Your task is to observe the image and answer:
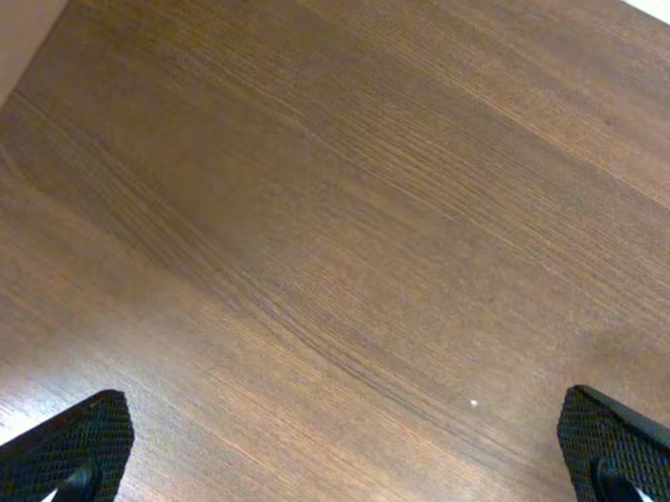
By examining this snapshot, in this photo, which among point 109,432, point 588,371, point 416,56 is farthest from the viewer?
point 416,56

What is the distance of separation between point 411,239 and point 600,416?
1.074 feet

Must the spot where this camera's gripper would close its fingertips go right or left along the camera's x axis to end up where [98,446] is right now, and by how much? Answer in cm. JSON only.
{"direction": "left", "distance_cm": 4.6}

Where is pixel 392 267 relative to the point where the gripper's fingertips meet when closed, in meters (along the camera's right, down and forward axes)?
(0.050, -0.020, 0.308)

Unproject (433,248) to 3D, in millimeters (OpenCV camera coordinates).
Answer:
(88, -2, 401)

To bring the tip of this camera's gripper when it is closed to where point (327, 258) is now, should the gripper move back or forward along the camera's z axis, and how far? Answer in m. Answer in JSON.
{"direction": "forward", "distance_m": 0.313}

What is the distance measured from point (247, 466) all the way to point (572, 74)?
456mm

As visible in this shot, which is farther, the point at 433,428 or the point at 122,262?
the point at 122,262

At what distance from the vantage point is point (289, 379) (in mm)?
402

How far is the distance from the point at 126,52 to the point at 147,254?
19.9 centimetres

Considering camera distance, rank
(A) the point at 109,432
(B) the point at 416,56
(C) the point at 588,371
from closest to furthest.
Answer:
1. (A) the point at 109,432
2. (C) the point at 588,371
3. (B) the point at 416,56

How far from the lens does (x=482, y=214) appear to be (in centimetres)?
40.0

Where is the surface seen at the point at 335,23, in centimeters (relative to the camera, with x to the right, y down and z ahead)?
(0.1, -21.5, 42.6)

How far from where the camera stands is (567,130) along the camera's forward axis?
1.310 ft

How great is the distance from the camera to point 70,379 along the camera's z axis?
418mm

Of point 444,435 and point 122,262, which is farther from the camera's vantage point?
point 122,262

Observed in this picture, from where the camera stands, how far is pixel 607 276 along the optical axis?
0.386 m

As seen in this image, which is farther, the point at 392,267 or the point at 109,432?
the point at 392,267

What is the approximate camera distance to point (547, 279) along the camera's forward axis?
39.0 centimetres

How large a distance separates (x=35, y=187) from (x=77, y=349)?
160 mm

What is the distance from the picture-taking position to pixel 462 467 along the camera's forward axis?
38.3 cm

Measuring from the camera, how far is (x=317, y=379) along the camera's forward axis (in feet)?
1.312

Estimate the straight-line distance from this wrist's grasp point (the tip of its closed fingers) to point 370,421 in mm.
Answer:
321

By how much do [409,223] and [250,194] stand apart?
14.8cm

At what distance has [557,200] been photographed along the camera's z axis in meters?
0.395

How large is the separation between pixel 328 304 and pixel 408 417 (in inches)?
4.72

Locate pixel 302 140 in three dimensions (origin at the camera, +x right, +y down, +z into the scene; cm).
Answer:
(-3.0, -10.2, 42.0)
